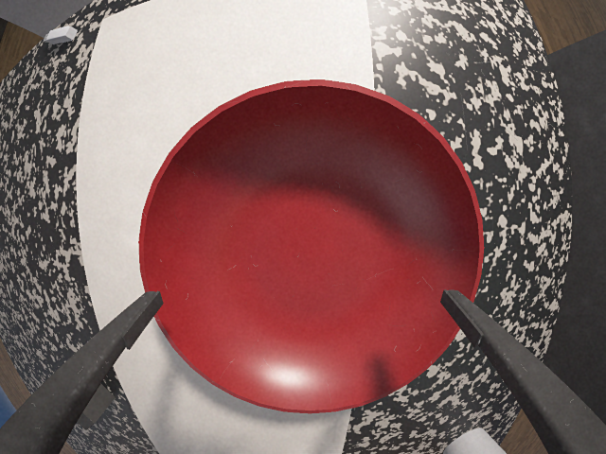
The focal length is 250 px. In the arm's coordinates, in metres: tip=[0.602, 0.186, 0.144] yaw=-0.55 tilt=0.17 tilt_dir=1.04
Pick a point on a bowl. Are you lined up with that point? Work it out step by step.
Bowl: pixel (311, 245)
Going straight down, the gripper lands at: (301, 260)
Error right in the image ≈ 0.006 m
Error up in the image ≈ 0.008 m
Image right, in the arm's axes = (cos(yaw), sin(yaw)) = (cos(-0.55), sin(-0.55)) = (0.853, -0.523)
Image up, in the arm's axes = (-sin(yaw), cos(yaw)) = (0.523, 0.853)
Move = error right × image right + error up × image up = 0.006 × (0.853, -0.523) + 0.008 × (0.523, 0.853) = (0.009, 0.004) m
New position = tip + move = (0.602, 0.186) + (0.009, 0.004) = (0.611, 0.190) m
Length of the move = √(0.009² + 0.004²) = 0.010 m
Lined up (within 0.02 m)? 0.010 < 0.02, so yes
